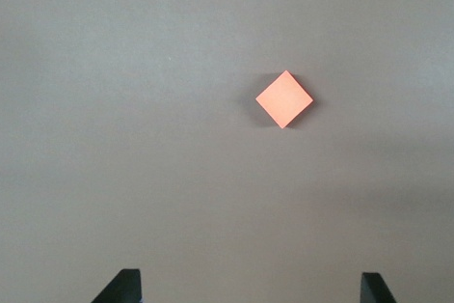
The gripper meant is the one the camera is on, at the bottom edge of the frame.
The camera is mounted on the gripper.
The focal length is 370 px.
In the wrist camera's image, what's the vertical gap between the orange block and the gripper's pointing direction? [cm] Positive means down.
-10.4

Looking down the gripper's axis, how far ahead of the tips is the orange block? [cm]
39.5

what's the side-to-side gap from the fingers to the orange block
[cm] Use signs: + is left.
-2.3

